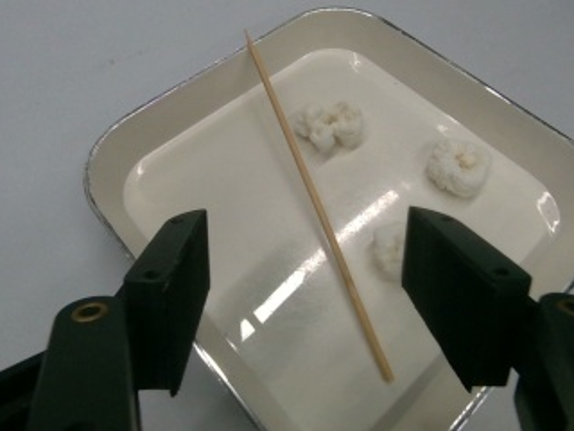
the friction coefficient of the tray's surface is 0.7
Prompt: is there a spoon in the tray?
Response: no, there's no spoon in the tray.

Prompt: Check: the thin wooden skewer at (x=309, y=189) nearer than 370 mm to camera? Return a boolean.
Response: true

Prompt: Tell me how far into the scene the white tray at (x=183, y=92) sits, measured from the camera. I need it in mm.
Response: 159 mm

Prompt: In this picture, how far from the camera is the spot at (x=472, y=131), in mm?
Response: 172 mm

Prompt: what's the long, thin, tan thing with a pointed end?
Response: a wooden skewer

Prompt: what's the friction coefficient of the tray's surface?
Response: the tray's surface has a friction coefficient of 0.7.

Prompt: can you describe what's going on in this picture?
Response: a shallow cream-white tray with a dark, shiny rim sits on a plain pale surface. a thin wooden stick lies across it, with a few small white fluffy lumps around it. two dark gripper fingers reach in from the bottom corners.

